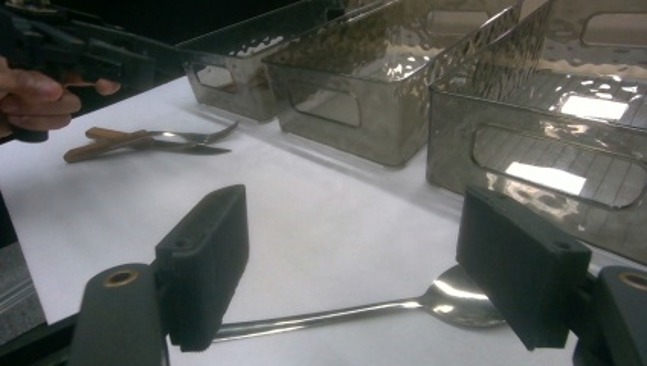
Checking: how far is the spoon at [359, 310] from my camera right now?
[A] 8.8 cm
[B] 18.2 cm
B
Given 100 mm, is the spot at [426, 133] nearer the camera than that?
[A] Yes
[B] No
B
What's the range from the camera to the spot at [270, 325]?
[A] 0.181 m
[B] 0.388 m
A
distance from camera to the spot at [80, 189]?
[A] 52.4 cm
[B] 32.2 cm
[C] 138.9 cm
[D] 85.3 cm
B
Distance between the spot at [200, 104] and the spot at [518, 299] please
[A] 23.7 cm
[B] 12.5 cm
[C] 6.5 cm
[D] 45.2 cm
D
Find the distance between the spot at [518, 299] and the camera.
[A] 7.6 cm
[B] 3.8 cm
A
